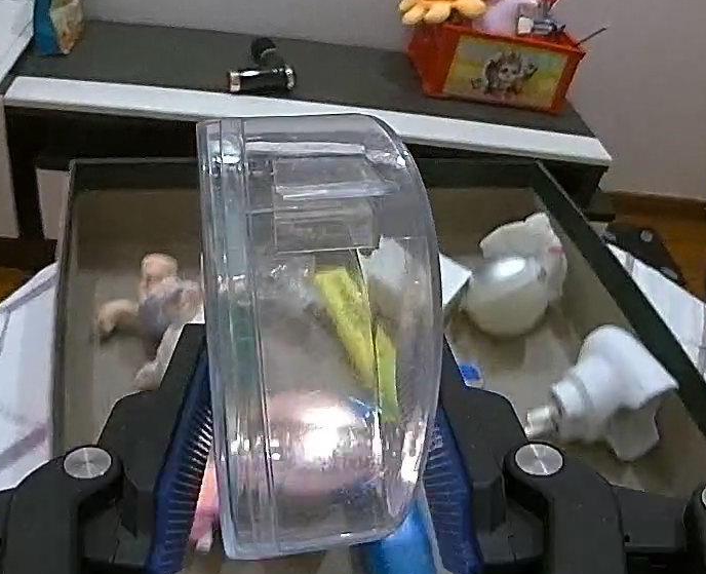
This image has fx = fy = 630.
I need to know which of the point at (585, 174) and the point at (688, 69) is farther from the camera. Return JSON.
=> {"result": "point at (688, 69)"}
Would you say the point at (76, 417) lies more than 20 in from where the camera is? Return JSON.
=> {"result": false}
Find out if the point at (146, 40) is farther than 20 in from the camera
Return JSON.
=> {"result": true}
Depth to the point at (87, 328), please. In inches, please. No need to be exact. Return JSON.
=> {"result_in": 11}
